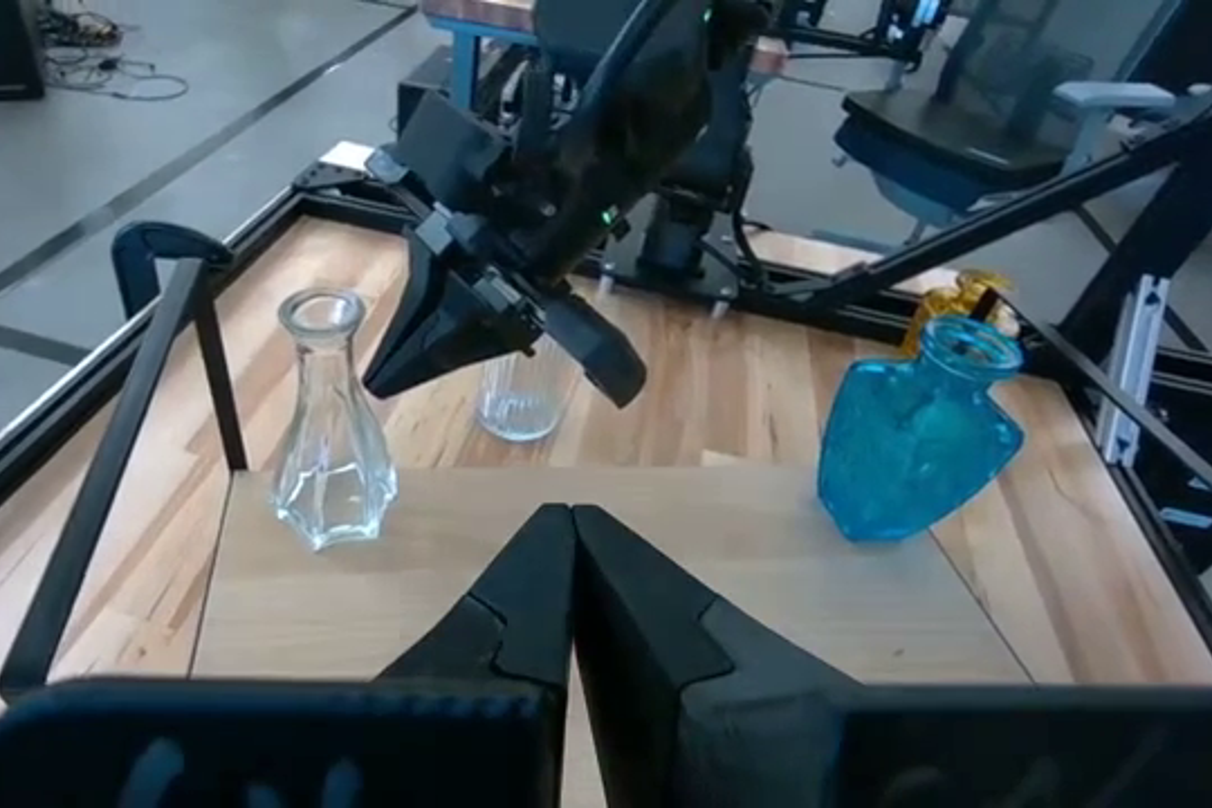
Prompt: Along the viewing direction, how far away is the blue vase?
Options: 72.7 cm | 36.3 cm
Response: 36.3 cm

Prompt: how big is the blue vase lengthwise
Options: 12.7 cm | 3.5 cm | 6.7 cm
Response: 12.7 cm

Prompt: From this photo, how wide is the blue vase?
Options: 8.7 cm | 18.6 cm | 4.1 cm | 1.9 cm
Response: 8.7 cm

